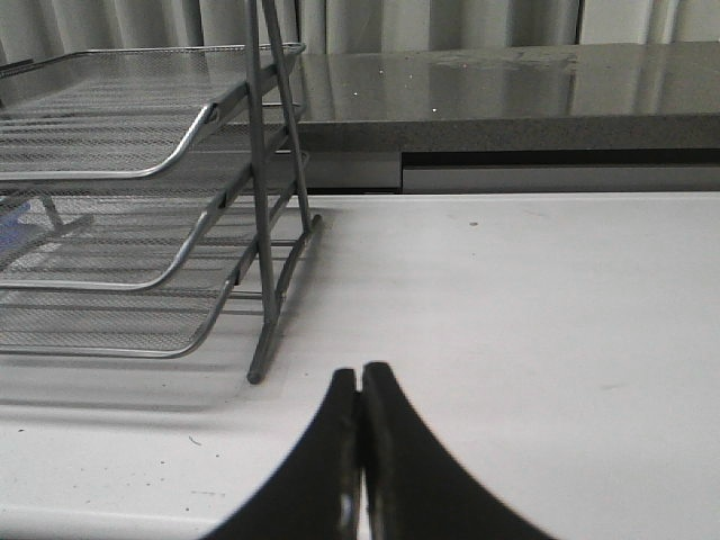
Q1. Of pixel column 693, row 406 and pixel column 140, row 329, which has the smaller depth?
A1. pixel column 693, row 406

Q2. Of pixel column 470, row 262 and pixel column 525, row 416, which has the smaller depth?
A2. pixel column 525, row 416

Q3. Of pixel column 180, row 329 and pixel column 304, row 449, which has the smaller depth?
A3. pixel column 304, row 449

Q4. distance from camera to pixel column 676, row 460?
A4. 32.1 cm

